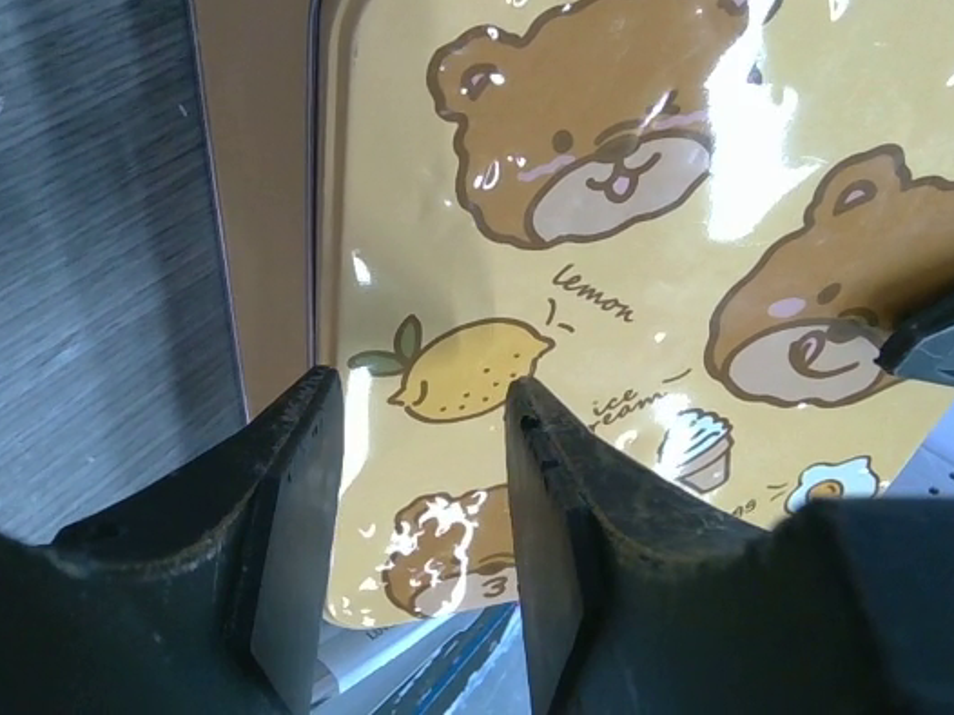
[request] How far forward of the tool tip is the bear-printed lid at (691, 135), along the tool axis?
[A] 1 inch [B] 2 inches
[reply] [A]
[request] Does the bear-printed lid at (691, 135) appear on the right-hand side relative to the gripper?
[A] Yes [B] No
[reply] [A]
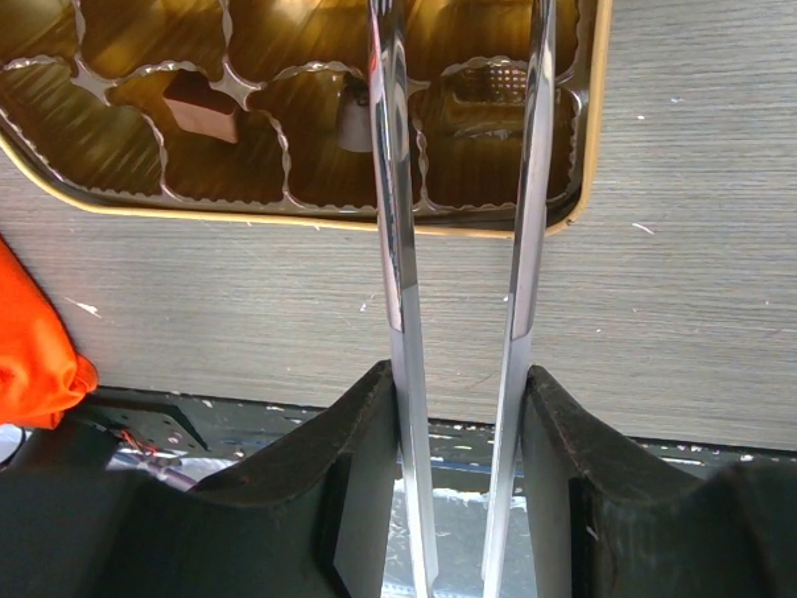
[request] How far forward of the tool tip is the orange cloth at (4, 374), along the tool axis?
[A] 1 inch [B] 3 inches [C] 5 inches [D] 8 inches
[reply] [C]
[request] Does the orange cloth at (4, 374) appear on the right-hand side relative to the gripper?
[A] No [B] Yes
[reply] [A]
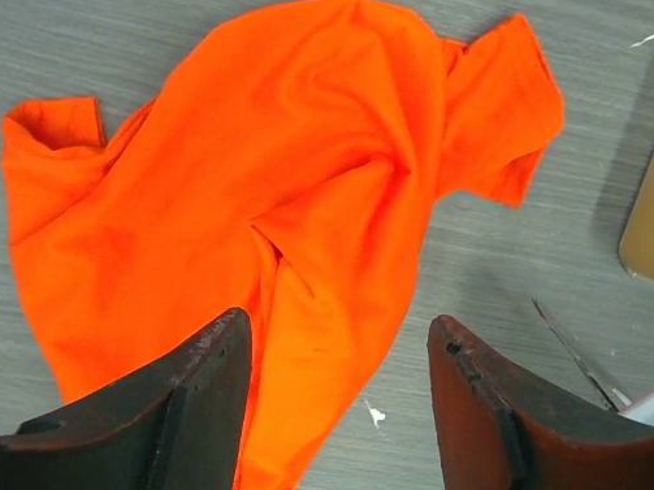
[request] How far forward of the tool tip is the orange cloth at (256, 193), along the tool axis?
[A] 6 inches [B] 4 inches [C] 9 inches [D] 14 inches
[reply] [A]
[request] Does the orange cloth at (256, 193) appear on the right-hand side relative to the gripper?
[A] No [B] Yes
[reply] [A]
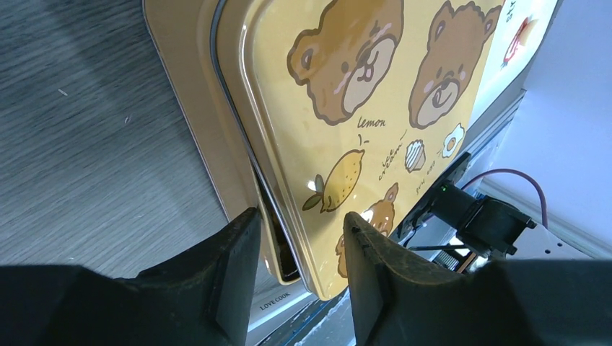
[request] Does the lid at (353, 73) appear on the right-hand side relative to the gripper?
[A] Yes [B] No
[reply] [A]
